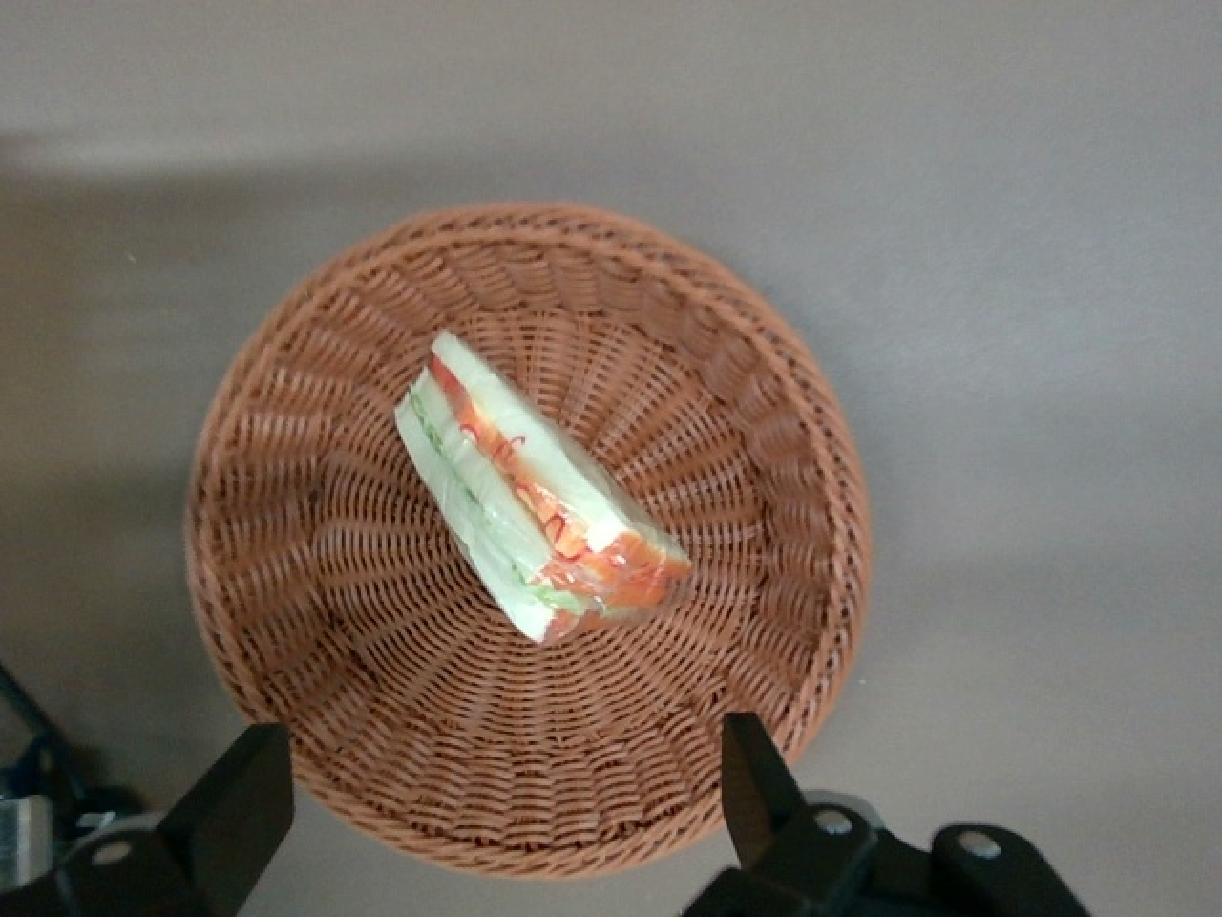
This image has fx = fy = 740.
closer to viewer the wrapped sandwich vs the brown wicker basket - The wrapped sandwich.
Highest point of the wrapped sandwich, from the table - 13.3 cm.
